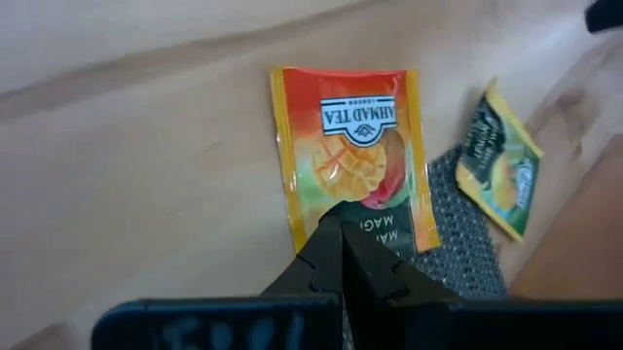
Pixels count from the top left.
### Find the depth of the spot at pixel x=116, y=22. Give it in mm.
~86 mm

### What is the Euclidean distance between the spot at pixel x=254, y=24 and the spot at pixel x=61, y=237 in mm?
~85 mm

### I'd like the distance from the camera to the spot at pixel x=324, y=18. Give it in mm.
~123 mm

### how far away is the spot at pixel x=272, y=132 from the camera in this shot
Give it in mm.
~109 mm

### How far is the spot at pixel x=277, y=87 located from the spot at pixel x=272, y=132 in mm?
~16 mm

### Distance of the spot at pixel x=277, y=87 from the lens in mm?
~111 mm

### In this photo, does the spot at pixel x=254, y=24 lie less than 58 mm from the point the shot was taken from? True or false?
false

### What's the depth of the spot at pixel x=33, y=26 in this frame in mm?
~77 mm

